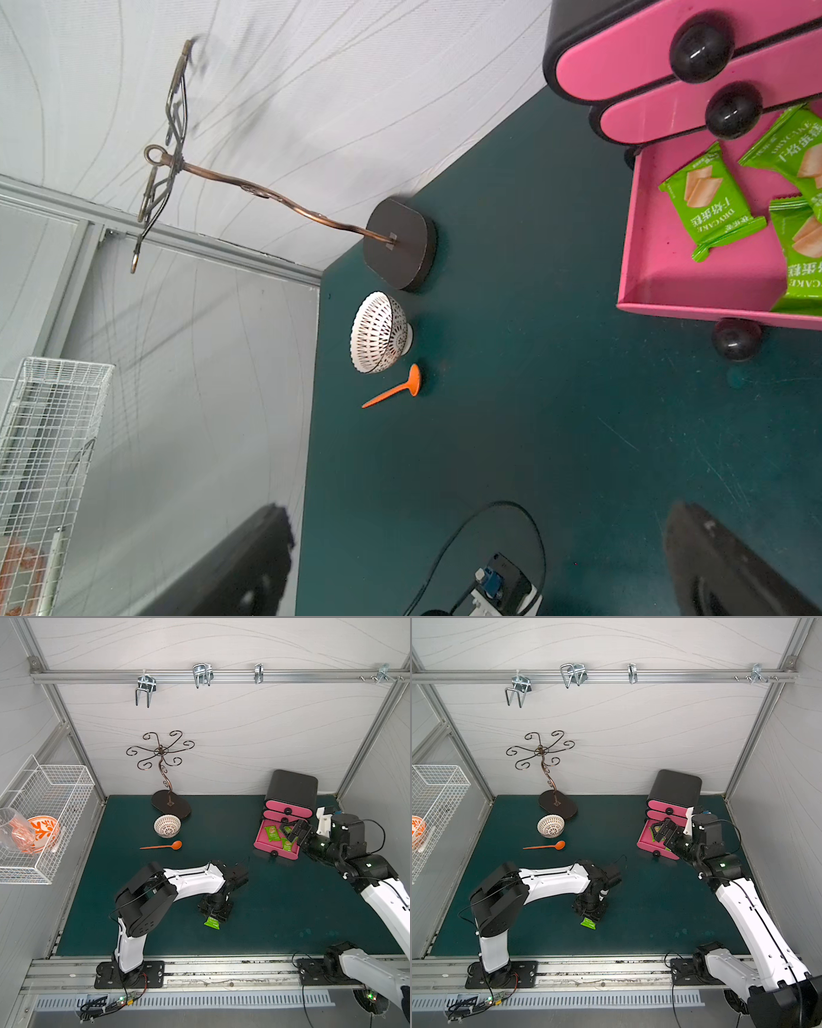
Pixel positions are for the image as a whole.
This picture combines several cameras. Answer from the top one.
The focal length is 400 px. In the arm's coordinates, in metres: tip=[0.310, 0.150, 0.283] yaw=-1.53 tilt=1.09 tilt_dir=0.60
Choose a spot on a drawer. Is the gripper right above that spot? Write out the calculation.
Drawer: pixel (688, 280)
Spot straight below the gripper: (753, 503)
Gap right in the picture ≈ -0.009 m
Gap up in the picture ≈ 0.156 m
Picture right, in the arm's axes = (cos(yaw), sin(yaw)) = (cos(-1.53), sin(-1.53)) = (0.041, -0.999)
Picture up, in the arm's axes = (-sin(yaw), cos(yaw)) = (0.999, 0.041)
Move = gap right × picture right + gap up × picture up = -0.009 × (0.041, -0.999) + 0.156 × (0.999, 0.041) = (0.155, 0.015) m
Target = tip + move = (0.310, 0.150) + (0.155, 0.015) = (0.465, 0.165) m
Length of the move = √(0.155² + 0.015²) = 0.156 m
Lined up (within 0.02 m)? 0.156 ≥ 0.02, so no
